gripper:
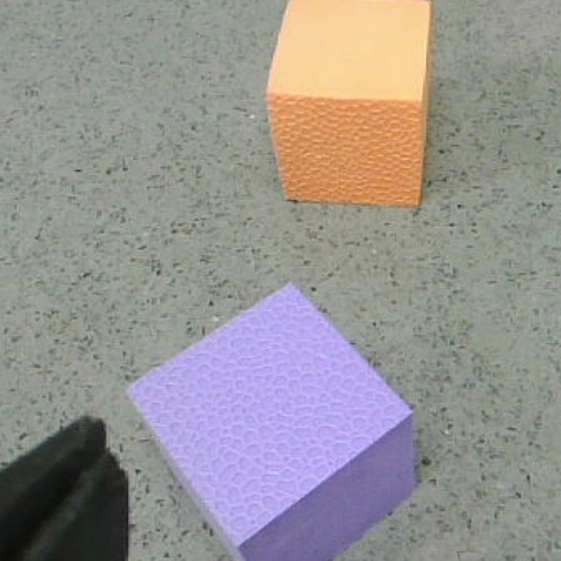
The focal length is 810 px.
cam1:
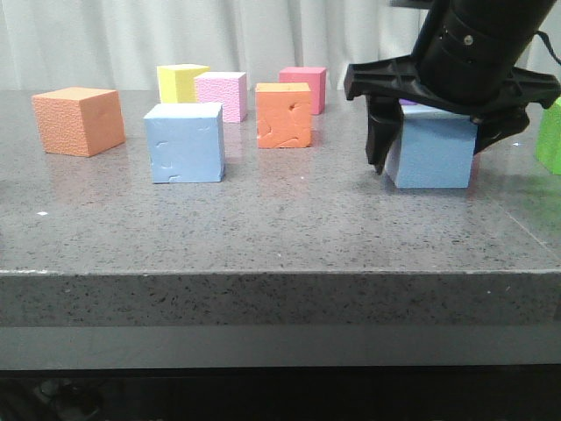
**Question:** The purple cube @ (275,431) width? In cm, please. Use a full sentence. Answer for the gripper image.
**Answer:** To fit around the purple cube @ (275,431), the fingers should spread 6.1cm.

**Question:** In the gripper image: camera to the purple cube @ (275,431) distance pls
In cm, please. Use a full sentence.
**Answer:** The distance between the lens and the purple cube @ (275,431) is 22.6cm.

